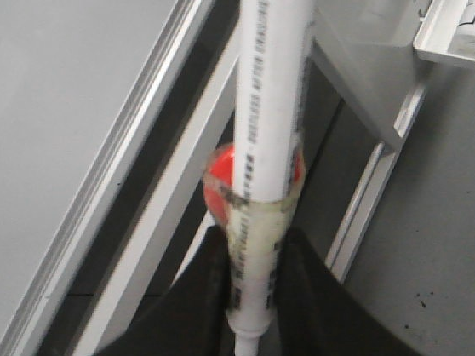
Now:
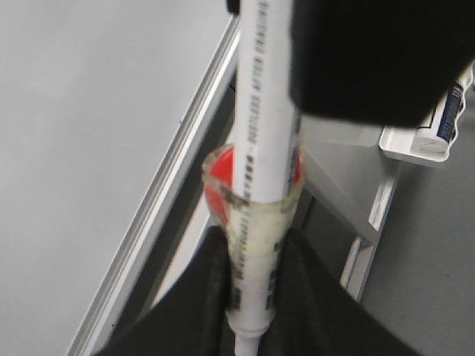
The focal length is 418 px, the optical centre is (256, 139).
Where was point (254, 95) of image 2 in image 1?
moved
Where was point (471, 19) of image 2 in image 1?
moved
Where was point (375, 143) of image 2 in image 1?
[409, 43]
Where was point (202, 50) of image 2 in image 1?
out of view
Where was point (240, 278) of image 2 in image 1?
moved
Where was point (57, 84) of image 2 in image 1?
out of view
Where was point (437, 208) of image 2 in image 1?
[465, 126]
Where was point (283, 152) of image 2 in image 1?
moved
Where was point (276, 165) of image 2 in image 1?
moved
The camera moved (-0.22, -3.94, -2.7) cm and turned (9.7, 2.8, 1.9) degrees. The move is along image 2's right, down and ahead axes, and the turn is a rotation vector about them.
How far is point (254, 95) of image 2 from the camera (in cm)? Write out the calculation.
Same point in image 1: it moved, so can't triangulate
Estimated depth ≈ 8.0 cm
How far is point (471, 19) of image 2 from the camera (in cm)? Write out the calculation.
Same point in image 1: it moved, so can't triangulate
Estimated depth ≈ 4.8 cm
